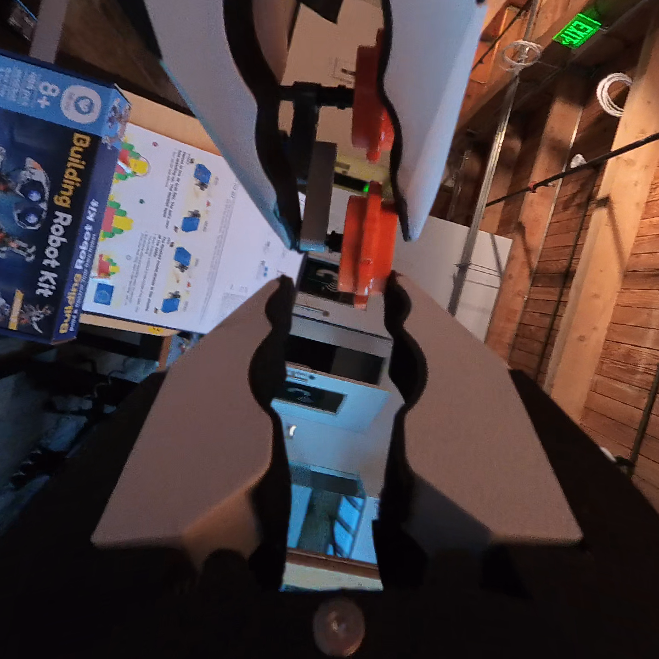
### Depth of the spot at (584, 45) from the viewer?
Roughly 148.8 in.

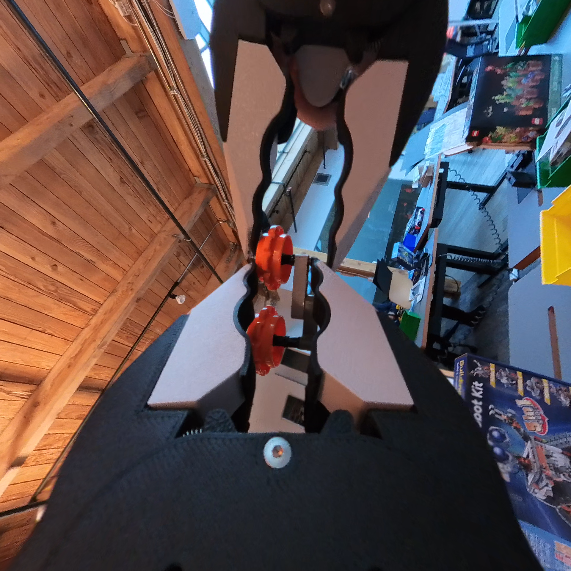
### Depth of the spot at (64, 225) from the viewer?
Roughly 74.4 in.

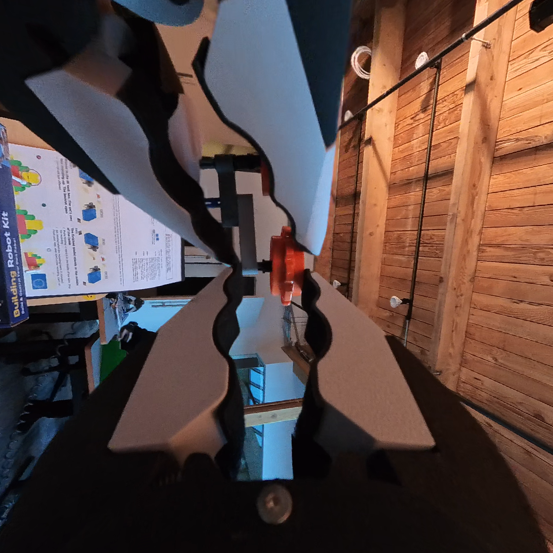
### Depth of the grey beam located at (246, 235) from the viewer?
Roughly 5.8 in.

